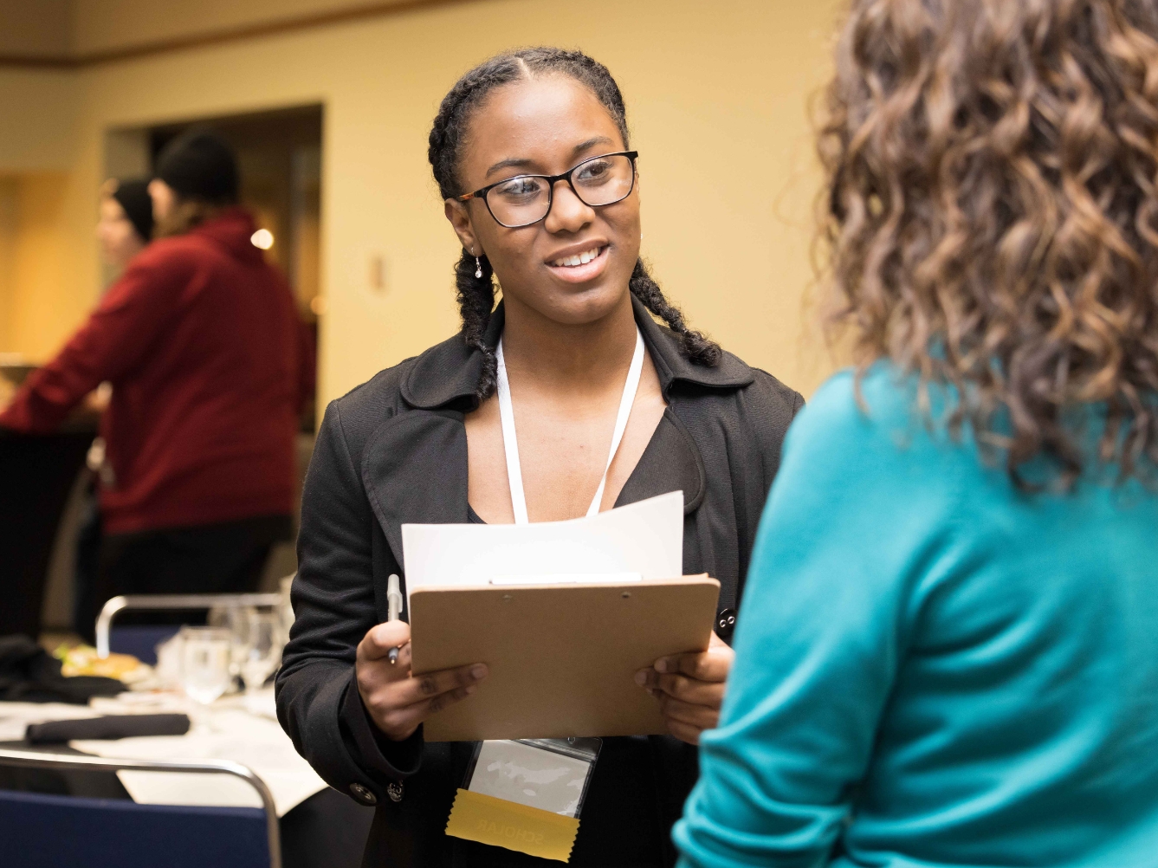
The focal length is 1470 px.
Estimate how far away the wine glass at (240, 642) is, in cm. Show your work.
Opposite edges: (227, 596), (234, 677)
Real size ~ 13.9 cm
Size in the image = sqrt((234 - 227)**2 + (677 - 596)**2) = 81 px
Distance = focal length * real size / size in the image = 1470 * 13.9 / 81 = 252.3 cm
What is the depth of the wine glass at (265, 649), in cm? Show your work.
Opposite edges: (258, 605), (258, 689)
Real size ~ 14.5 cm
Size in the image = 689 - 605 = 84 px
Distance = focal length * real size / size in the image = 1470 * 14.5 / 84 = 253.8 cm
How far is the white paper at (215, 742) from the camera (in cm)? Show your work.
Opposite edges: (72, 745), (310, 766)
Real size ~ 34.5 cm
Size in the image = sqrt((310 - 72)**2 + (766 - 745)**2) = 239 px
Distance = focal length * real size / size in the image = 1470 * 34.5 / 239 = 212.2 cm
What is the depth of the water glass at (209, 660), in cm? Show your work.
Opposite edges: (205, 626), (205, 704)
Real size ~ 12.8 cm
Size in the image = 704 - 626 = 78 px
Distance = focal length * real size / size in the image = 1470 * 12.8 / 78 = 241.2 cm
